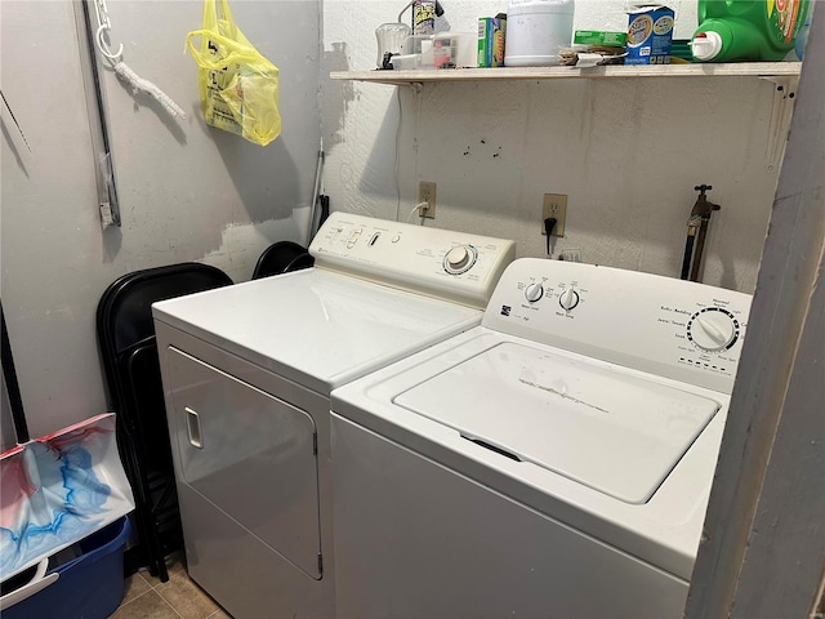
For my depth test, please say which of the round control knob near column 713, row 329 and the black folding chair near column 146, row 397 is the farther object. black folding chair
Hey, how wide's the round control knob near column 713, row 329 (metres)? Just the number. 0.11
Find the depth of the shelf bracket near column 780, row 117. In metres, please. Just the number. 1.72
